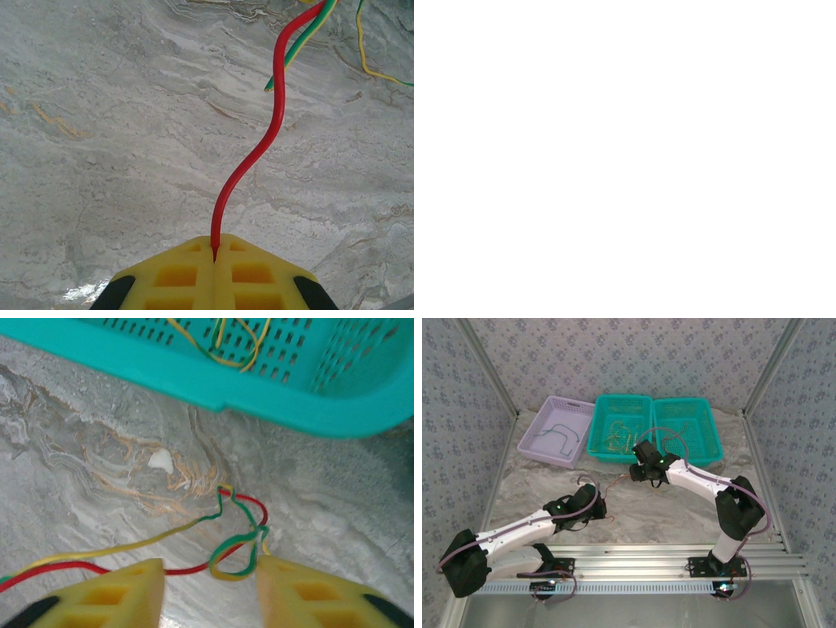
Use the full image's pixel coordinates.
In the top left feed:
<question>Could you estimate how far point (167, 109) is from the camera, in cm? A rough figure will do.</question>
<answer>Roughly 16 centimeters from the viewpoint.</answer>
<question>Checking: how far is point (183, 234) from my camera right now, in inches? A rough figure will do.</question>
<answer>6 inches or so.</answer>
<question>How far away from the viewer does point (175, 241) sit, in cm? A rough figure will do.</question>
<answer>Looks like 16 centimeters.</answer>
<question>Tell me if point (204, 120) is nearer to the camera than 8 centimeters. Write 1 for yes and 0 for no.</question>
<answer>0</answer>
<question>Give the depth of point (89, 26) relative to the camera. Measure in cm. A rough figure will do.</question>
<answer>It's roughly 14 centimeters from the lens.</answer>
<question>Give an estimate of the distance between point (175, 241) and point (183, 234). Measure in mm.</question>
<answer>~6 millimeters</answer>
